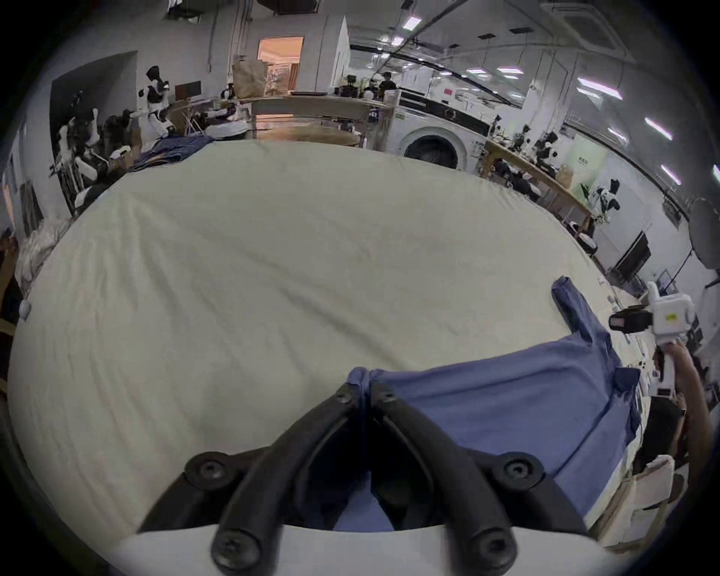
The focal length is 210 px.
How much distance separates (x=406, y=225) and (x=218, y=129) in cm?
360.4

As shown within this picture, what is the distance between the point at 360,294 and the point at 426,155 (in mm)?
1237

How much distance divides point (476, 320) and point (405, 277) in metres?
0.105

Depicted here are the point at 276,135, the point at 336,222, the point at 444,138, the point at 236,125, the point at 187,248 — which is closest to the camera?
the point at 187,248

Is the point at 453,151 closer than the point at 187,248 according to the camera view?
No

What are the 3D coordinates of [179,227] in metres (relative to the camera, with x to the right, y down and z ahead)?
(-0.275, -0.093, 0.240)

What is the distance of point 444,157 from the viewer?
1.087 metres

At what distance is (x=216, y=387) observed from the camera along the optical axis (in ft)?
0.453

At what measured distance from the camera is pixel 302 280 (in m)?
0.226

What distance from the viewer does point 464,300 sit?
0.255m

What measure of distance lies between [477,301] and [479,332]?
49 mm

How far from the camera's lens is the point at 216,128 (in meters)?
2.097

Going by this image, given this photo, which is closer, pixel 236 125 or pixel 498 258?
pixel 498 258

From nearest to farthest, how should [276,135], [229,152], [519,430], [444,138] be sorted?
1. [519,430]
2. [229,152]
3. [444,138]
4. [276,135]

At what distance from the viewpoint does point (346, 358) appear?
0.181 meters

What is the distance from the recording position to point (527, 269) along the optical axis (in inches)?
13.74

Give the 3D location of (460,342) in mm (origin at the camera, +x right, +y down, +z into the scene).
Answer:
(110, 59, 213)

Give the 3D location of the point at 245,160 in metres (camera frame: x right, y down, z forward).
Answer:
(-0.299, -0.333, 0.439)

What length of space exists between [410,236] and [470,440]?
0.281 m

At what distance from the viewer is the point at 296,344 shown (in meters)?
0.180

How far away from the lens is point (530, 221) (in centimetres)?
56.1

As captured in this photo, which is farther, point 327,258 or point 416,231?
point 416,231

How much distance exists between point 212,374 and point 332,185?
377mm
